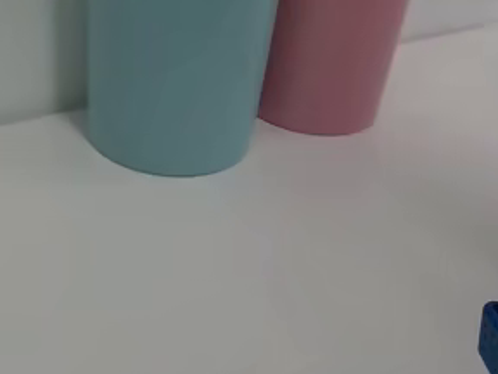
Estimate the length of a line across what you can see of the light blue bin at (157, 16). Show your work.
Actual size: about 14.6 cm
Edge pixels: (89, 4), (269, 37)
Size in pixels = sqrt((269 - 89)^2 + (37 - 4)^2) = 183 px
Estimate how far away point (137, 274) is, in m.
0.47
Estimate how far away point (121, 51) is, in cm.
52.7
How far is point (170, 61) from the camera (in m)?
0.52
